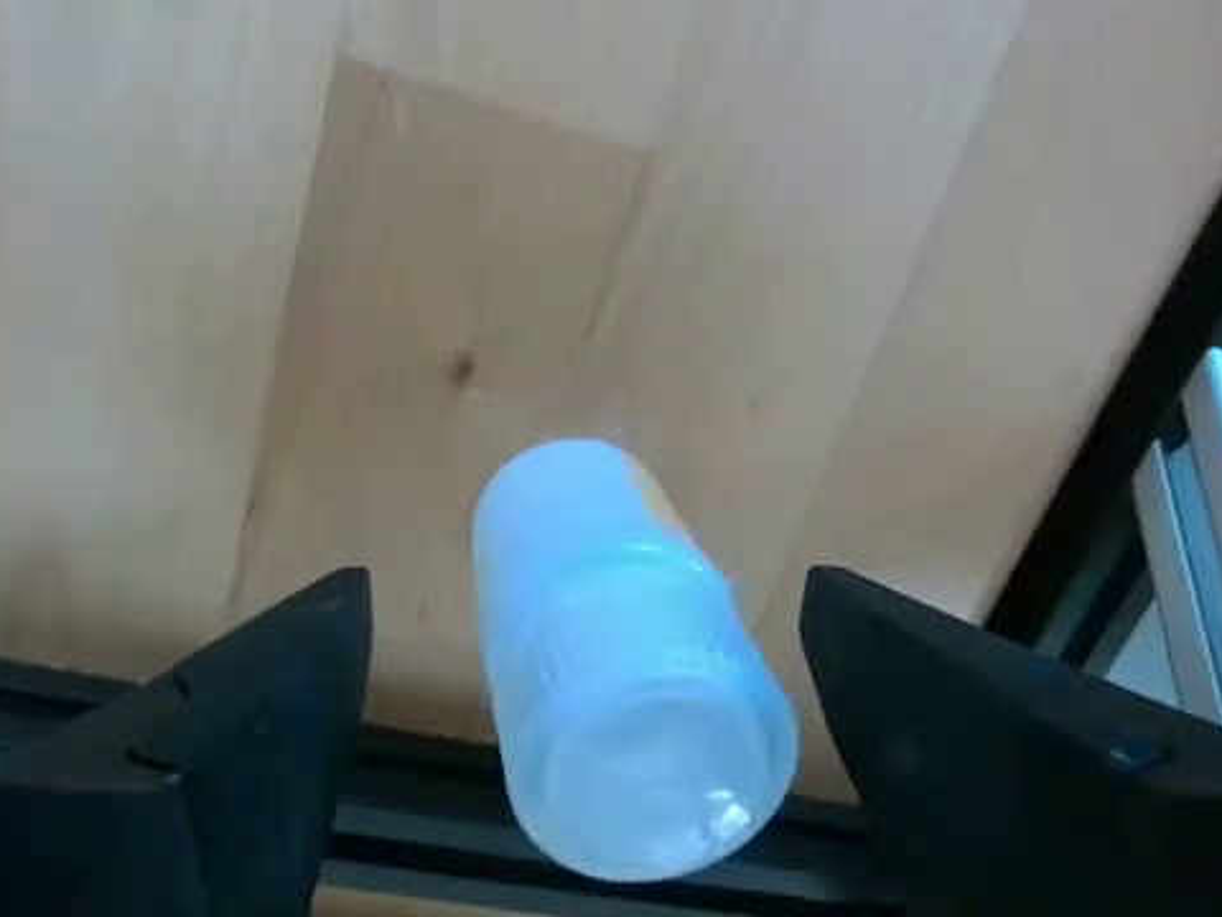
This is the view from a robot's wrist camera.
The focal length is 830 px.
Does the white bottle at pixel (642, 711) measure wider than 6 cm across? no
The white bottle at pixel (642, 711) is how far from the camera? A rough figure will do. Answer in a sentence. From the lens, the white bottle at pixel (642, 711) is about 0.09 m away.
